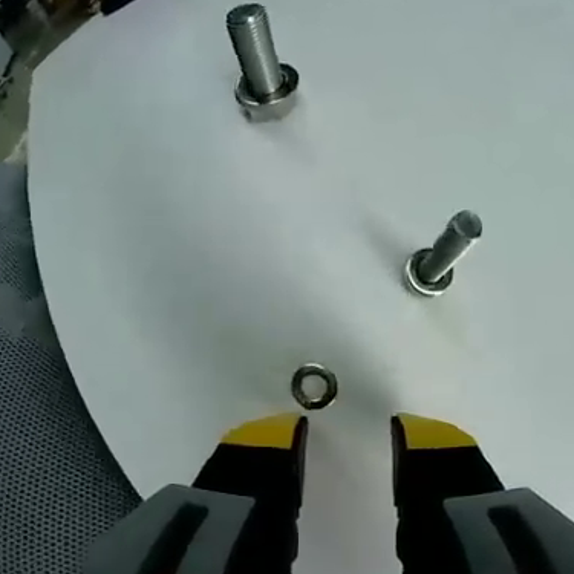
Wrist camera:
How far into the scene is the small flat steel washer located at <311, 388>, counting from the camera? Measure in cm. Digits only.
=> 13.4
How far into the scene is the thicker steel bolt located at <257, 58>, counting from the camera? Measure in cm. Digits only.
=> 13.0
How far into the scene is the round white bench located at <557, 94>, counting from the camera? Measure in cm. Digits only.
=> 17.4
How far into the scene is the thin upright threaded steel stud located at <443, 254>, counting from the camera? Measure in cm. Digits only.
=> 10.8
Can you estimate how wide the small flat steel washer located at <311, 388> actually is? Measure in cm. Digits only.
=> 2.0
